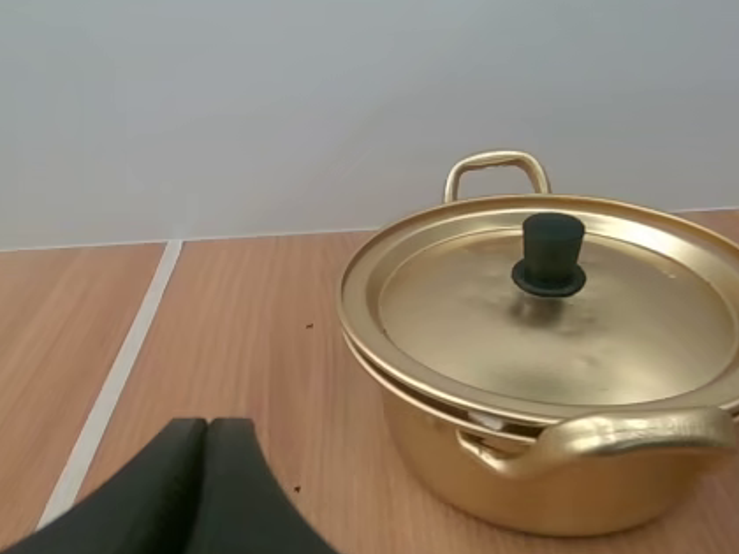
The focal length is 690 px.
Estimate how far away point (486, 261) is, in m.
0.299
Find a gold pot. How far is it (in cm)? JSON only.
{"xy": [570, 352], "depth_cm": 23.7}
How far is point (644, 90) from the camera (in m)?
0.426
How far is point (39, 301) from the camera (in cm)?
45.8
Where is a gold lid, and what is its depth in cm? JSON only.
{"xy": [680, 320], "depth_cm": 25.0}
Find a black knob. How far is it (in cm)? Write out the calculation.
Position in the image: (549, 273)
Edges: (548, 213), (548, 296)
Span in the image = 296 - 213 = 83 px
Actual span ≈ 3.2 cm
Distance from the camera = focal length · actual span / span in the image = 690 · 3.2 / 83 = 26.6 cm
